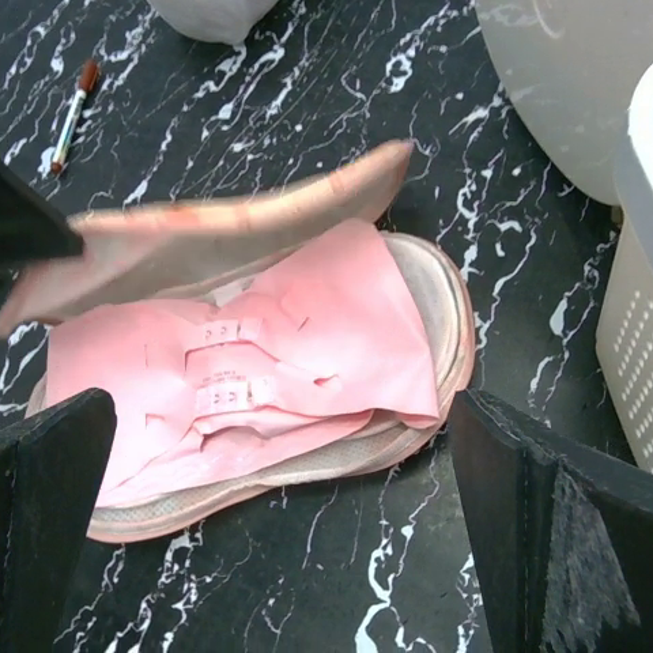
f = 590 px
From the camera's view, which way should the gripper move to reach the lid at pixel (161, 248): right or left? Left
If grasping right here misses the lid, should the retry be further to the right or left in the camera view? Left
